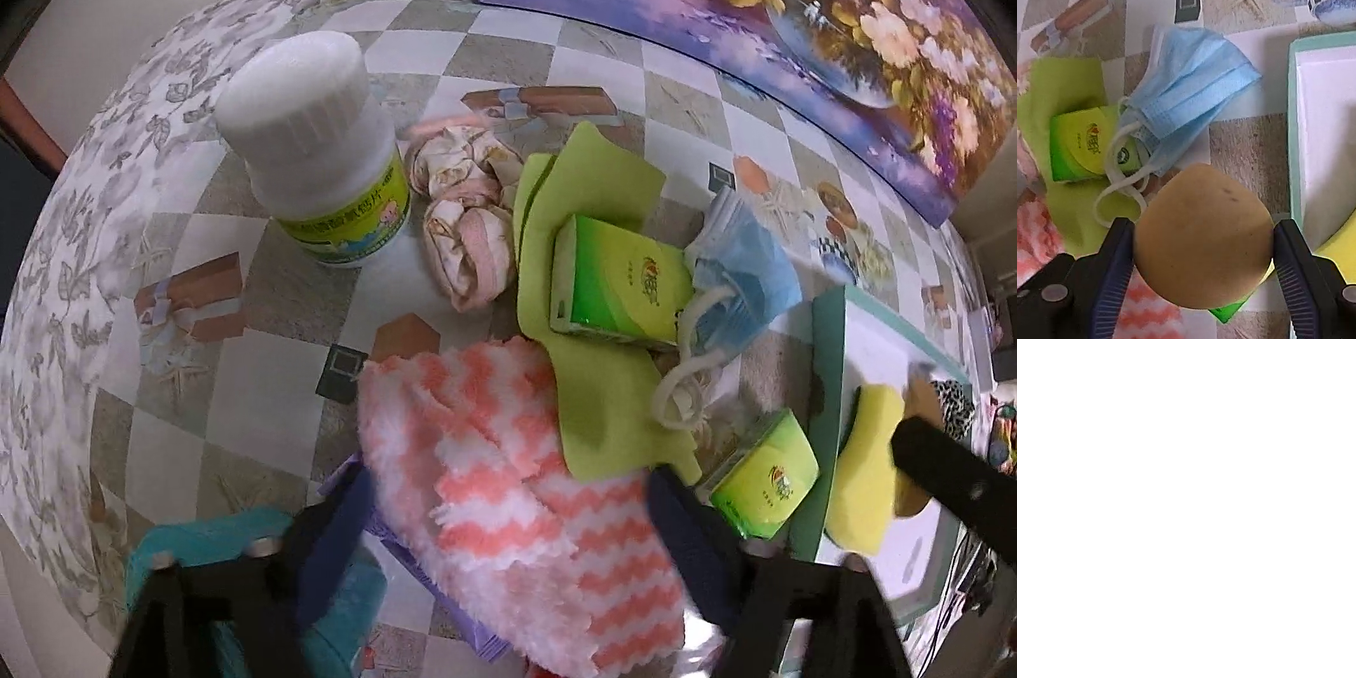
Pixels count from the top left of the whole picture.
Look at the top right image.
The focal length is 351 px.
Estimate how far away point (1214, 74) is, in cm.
20.4
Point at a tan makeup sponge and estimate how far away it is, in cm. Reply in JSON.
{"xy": [1203, 243], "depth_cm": 10.4}
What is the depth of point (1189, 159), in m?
0.227
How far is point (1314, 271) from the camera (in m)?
0.085
